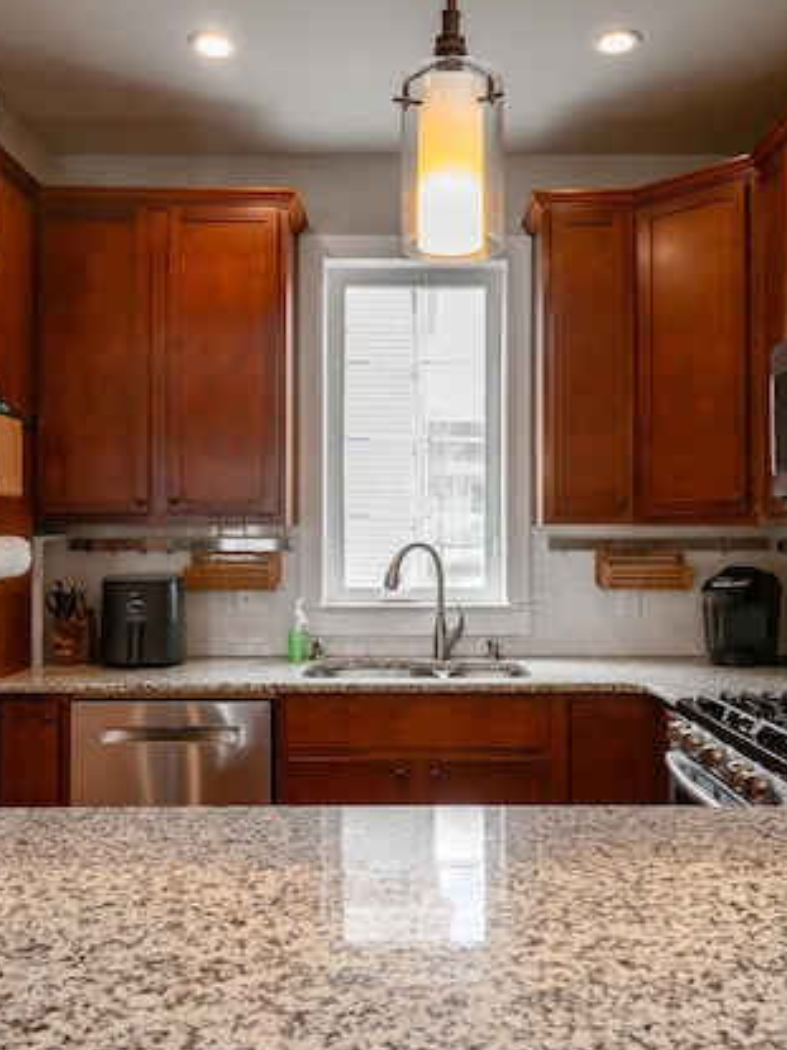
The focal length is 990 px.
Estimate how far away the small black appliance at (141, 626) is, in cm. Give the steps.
Opposite edges: (142, 573), (142, 667)
Physical size ≈ 31.2 cm
Size in pixels = 667 - 573 = 94 px
Distance = focal length · physical size / size in pixels = 990 · 31.2 / 94 = 328.6 cm
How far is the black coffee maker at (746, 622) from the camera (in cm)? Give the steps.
Opposite edges: (741, 565), (741, 667)
Physical size ≈ 34.7 cm
Size in pixels = 667 - 565 = 102 px
Distance = focal length · physical size / size in pixels = 990 · 34.7 / 102 = 336.8 cm
